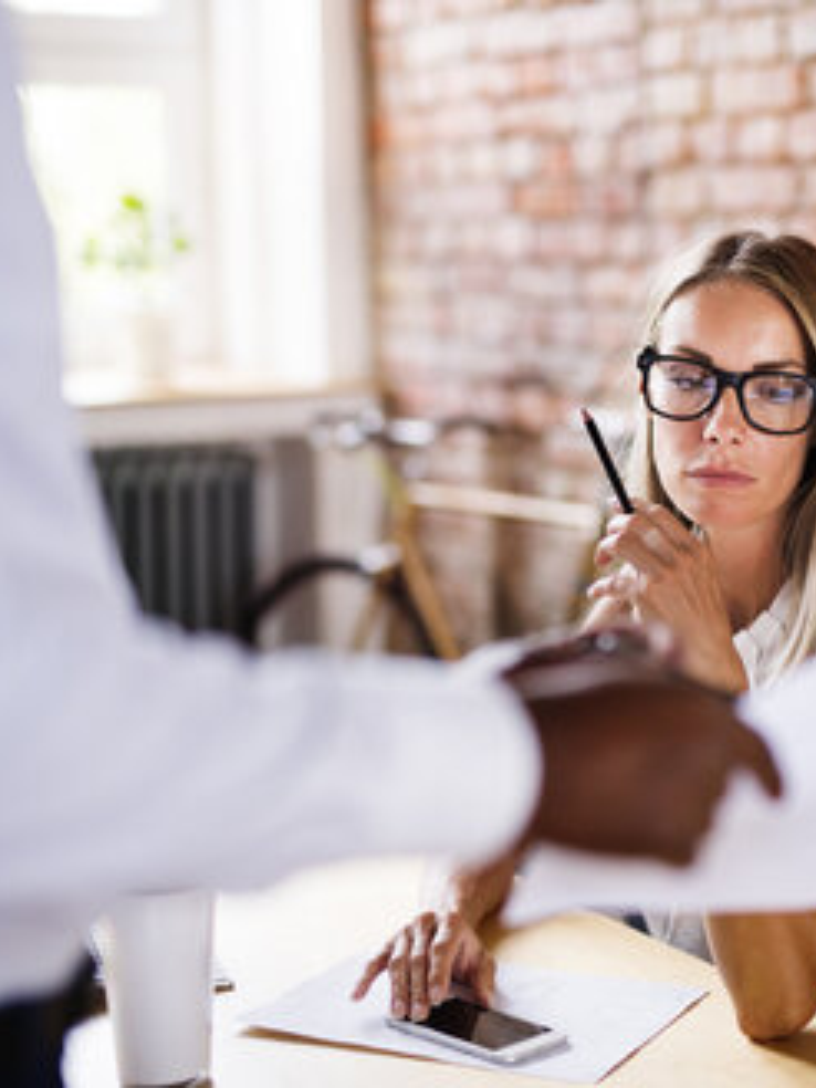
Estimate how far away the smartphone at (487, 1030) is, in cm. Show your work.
Edge pixels: (387, 1021), (566, 1043)
True size across the line of sight ≈ 12.5 cm
Size in pixels = √((566 − 387)² + (1043 − 1021)²) = 180 px
Focal length ≈ 1850 px
Depth = focal length × true size ÷ size in pixels = 1850 × 12.5 ÷ 180 = 128.5 cm
